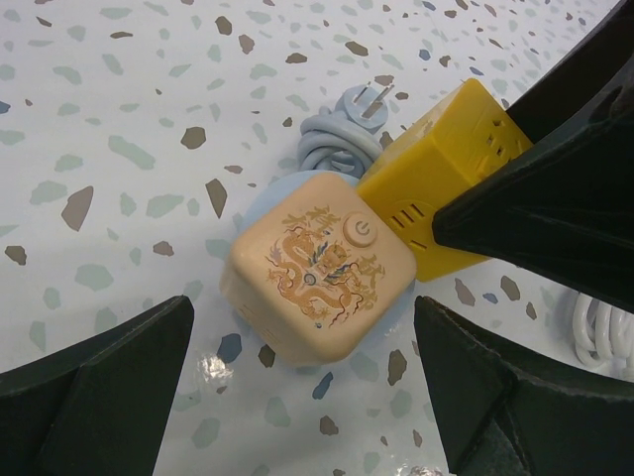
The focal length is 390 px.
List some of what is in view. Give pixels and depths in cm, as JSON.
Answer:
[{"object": "peach cube", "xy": [317, 269], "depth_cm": 13.5}]

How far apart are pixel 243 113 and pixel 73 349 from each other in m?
0.210

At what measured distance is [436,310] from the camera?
0.124 m

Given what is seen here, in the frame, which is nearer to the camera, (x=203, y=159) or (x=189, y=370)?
(x=189, y=370)

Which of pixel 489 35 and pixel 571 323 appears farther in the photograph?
pixel 489 35

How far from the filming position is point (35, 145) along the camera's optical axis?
0.215 meters

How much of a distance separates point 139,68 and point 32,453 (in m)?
0.256

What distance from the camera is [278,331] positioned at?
0.467 ft

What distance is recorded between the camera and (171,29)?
0.921ft

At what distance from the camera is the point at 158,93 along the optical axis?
10.00 inches

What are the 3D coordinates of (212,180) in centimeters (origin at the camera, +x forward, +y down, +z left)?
(23.9, -3.7, 6.9)

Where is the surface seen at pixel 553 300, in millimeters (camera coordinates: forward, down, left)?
(282, 44, -169)

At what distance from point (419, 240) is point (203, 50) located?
0.725 feet

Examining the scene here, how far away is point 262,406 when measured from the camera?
0.195 meters

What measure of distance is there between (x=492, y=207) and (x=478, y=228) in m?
0.012

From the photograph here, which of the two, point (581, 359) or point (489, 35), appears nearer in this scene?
point (581, 359)

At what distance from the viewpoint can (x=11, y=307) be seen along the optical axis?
0.180 meters

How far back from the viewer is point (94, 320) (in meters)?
0.188
